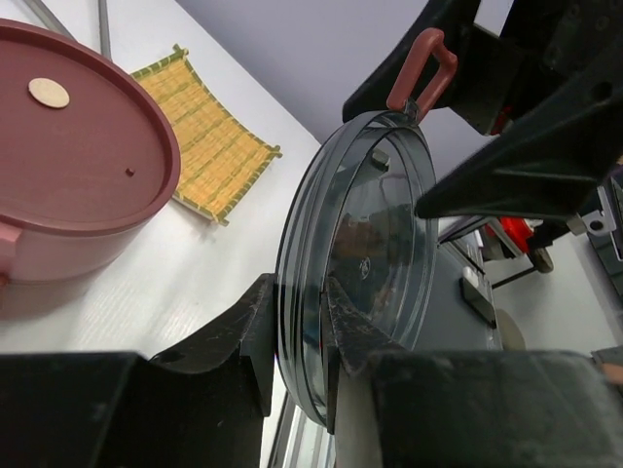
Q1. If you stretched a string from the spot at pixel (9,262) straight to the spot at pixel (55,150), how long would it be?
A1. Approx. 6.7 centimeters.

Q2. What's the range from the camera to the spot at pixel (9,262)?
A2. Approx. 20.5 centimeters.

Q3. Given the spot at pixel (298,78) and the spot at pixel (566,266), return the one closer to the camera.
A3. The spot at pixel (298,78).

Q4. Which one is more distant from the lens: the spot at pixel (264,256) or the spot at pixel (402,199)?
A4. The spot at pixel (264,256).

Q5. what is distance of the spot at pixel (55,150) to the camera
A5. Approx. 21.6 centimeters.

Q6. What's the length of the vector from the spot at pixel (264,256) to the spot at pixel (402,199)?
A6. Approx. 34.1 centimeters.

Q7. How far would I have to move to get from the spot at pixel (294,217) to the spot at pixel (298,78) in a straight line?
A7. Approx. 70.3 centimeters.

